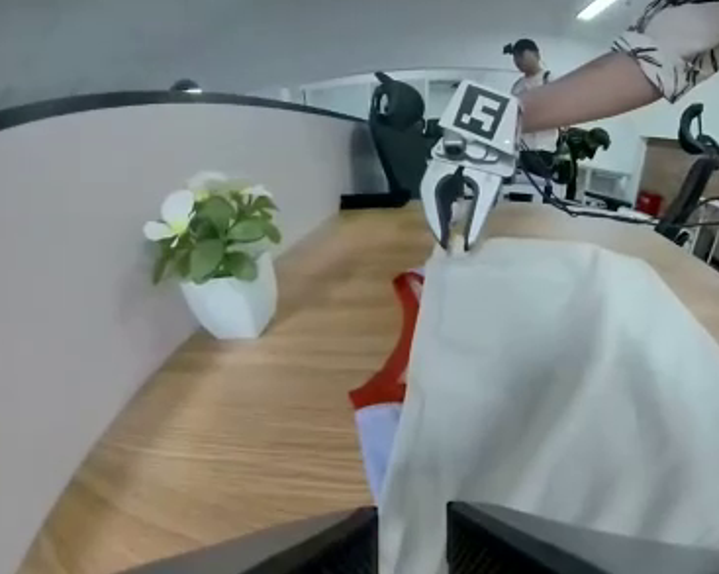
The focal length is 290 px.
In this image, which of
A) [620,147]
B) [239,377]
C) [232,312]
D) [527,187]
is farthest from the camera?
[620,147]

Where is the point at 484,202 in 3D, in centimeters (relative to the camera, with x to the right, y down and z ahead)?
(15.0, -10.9, 35.2)

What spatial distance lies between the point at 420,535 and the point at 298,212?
1.852 ft

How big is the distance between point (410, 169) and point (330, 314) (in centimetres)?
87.9

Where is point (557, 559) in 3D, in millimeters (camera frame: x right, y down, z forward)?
(42, 57, 37)

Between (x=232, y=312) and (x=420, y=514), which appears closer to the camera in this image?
(x=420, y=514)

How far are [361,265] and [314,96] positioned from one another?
596.8cm

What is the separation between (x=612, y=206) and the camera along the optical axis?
1.18 m

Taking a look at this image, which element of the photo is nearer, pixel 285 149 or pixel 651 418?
pixel 651 418

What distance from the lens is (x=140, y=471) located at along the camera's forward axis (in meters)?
0.15

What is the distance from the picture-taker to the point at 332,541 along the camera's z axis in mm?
62

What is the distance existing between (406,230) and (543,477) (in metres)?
0.50

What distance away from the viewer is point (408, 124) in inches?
42.17

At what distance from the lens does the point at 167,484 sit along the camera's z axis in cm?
14.5

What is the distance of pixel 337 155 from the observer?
2.595 ft

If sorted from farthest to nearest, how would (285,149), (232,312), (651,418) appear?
(285,149)
(232,312)
(651,418)

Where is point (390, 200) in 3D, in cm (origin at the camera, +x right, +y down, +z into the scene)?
(7.9, -22.8, 79.3)

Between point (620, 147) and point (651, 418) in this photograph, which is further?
point (620, 147)

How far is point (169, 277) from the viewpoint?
0.929 feet

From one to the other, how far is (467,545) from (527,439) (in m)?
0.09

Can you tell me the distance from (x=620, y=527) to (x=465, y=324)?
182mm

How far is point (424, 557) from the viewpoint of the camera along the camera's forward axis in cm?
8.9

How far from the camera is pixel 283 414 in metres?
0.19
